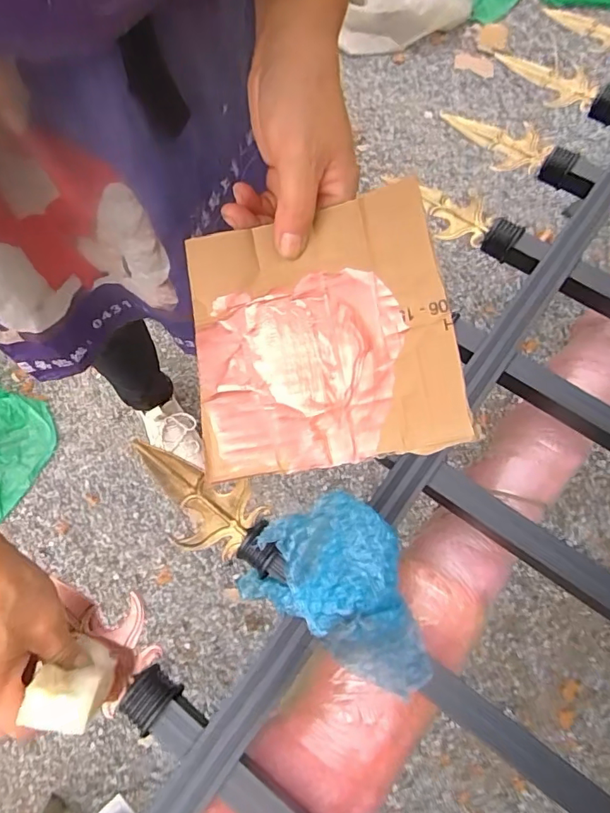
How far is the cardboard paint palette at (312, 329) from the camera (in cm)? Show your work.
Endpoints: (371, 190), (424, 455)
Physical span: about 16.1 cm
Apparent span = sqrt((424 - 371)^2 + (455 - 190)^2) = 270 px
Focal length: about 490 px
Depth = focal length * physical span / apparent span = 490 * 16.1 / 270 = 29.2 cm
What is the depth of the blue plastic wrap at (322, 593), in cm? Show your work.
Endpoints: (256, 541), (429, 659)
Physical span: about 16.3 cm
Apparent span = sqrt((429 - 256)^2 + (659 - 541)^2) = 209 px
Depth = focal length * physical span / apparent span = 490 * 16.3 / 209 = 38.2 cm
